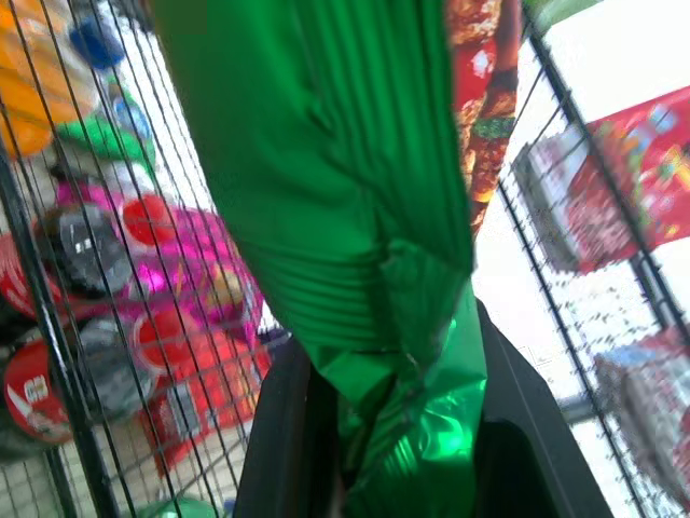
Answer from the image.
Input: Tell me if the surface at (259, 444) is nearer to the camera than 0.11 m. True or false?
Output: true
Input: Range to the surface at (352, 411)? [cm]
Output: Its depth is about 6.1 cm.
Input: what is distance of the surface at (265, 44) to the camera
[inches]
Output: It's roughly 1.7 in from the lens.
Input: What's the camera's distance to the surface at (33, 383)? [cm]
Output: It's 23.1 cm away.
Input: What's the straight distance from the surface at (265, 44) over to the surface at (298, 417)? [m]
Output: Somewhere around 0.049 m.
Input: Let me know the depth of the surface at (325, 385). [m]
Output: Looks like 0.065 m.
